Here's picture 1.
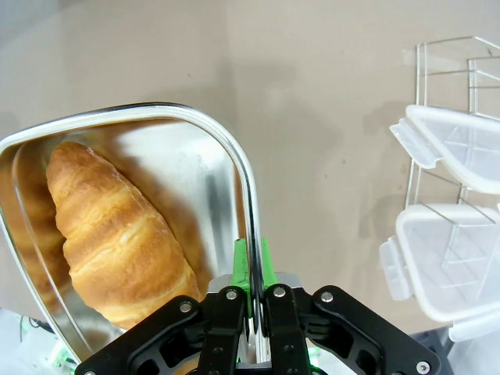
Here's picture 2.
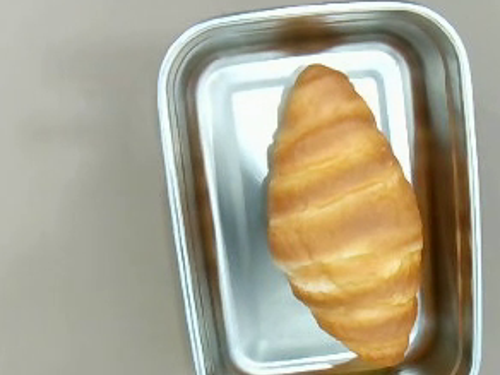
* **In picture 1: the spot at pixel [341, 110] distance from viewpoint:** 292 mm
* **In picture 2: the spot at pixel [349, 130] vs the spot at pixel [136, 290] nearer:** The spot at pixel [349, 130]
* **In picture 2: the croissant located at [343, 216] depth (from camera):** 259 mm
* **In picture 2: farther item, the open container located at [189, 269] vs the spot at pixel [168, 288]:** The spot at pixel [168, 288]
